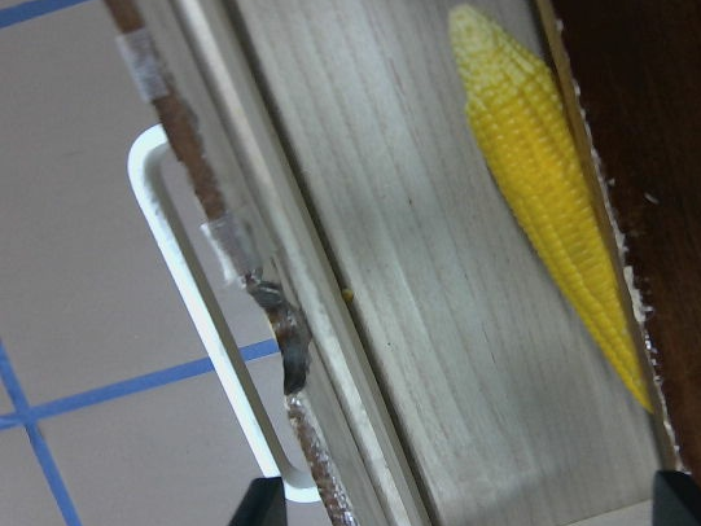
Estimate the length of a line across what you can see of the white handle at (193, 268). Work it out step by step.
Actual size ≈ 16.0 cm
Edge pixels: (138, 138), (293, 500)
Size in pixels = sqrt((293 - 138)^2 + (500 - 138)^2) = 394 px
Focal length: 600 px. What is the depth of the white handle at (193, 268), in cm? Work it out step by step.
Depth = focal length * actual size / size in pixels = 600 * 16.0 / 394 = 24.4 cm
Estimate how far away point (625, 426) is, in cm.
28.5
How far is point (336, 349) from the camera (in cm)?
23.5
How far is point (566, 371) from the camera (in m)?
0.28
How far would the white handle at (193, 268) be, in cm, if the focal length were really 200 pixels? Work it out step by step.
Depth = focal length * actual size / size in pixels = 200 * 16.0 / 394 = 8.1 cm
